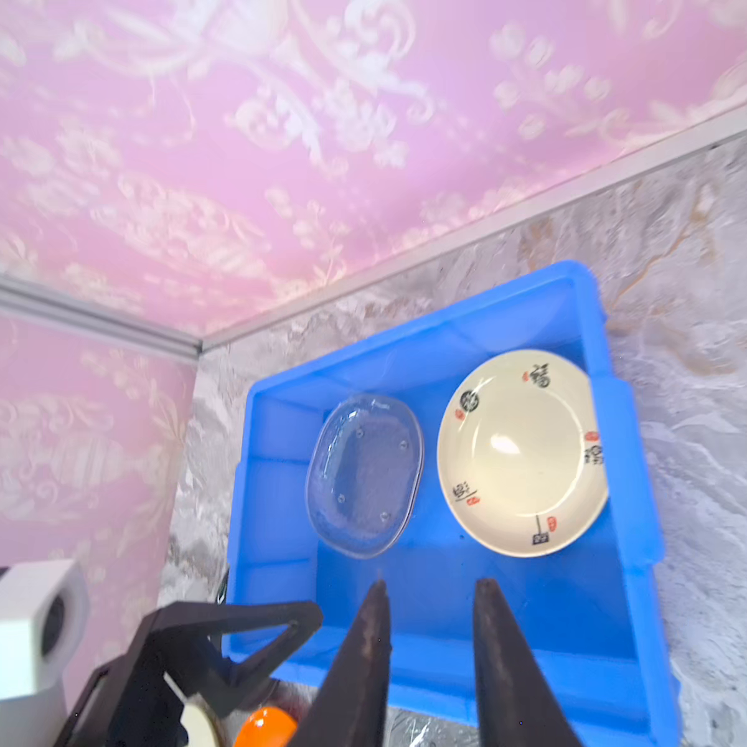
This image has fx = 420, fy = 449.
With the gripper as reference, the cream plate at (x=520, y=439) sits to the right.
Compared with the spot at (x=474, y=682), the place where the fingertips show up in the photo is higher.
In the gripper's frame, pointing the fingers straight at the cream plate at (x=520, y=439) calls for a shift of 79 millimeters to the right and 123 millimeters down.
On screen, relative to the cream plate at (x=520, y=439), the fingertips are lower.
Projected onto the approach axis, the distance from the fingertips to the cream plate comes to 224 millimeters.
